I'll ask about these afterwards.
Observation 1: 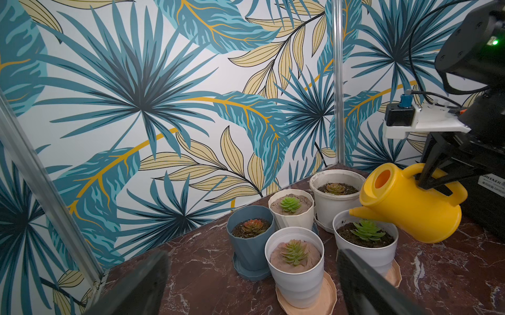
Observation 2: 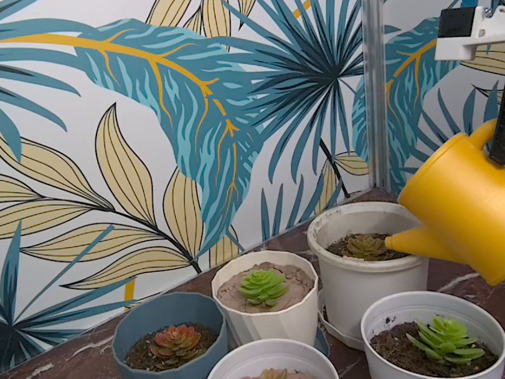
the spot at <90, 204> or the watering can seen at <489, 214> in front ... The watering can seen at <489, 214>
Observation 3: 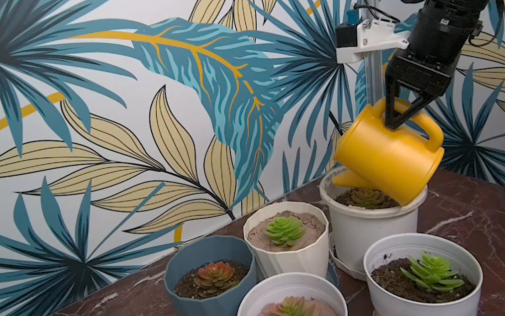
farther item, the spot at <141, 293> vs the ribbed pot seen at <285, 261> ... The spot at <141, 293>
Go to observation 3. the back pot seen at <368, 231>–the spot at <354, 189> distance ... 10.3 centimetres
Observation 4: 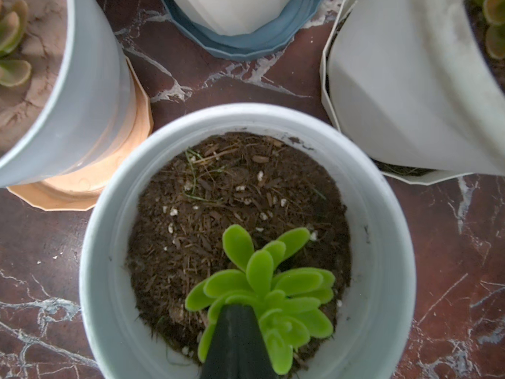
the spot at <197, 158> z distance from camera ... 12.4 centimetres
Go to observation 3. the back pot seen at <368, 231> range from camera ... 54.4 centimetres
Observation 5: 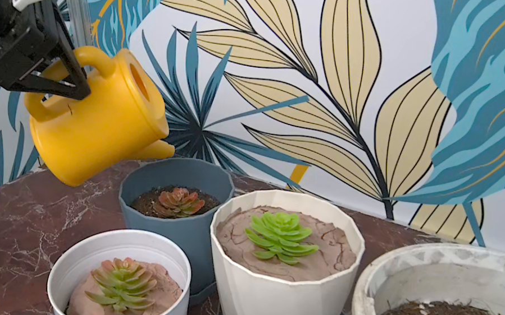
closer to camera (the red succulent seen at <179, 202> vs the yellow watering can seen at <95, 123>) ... The yellow watering can
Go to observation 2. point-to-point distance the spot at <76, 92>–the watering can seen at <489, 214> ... 57.9 centimetres
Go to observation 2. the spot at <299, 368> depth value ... 44.8 centimetres
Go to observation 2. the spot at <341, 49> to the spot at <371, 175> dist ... 31.8 centimetres
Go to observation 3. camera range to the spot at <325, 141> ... 99.4 centimetres
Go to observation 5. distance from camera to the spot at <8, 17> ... 24.5 centimetres
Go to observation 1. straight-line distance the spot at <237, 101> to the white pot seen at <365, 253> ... 61.7 centimetres
